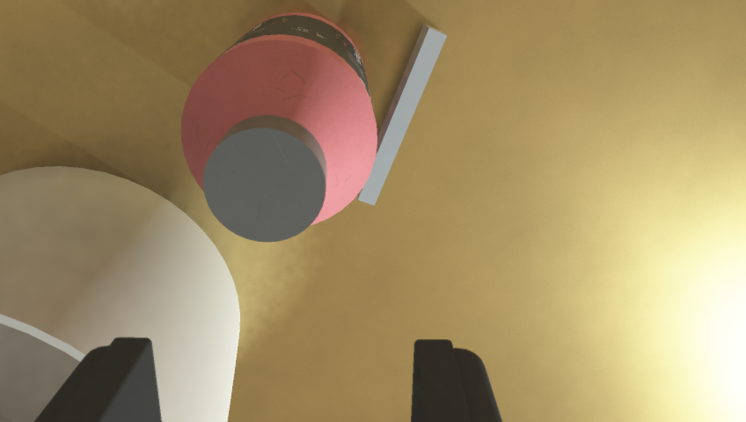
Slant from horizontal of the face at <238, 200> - 0 deg
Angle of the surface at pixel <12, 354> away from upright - 90 deg
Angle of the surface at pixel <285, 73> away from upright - 32 deg
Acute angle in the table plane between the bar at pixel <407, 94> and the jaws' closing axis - 69 deg
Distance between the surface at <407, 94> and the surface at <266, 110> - 114 mm
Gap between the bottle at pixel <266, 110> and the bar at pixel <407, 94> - 13 mm
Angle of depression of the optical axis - 67 deg
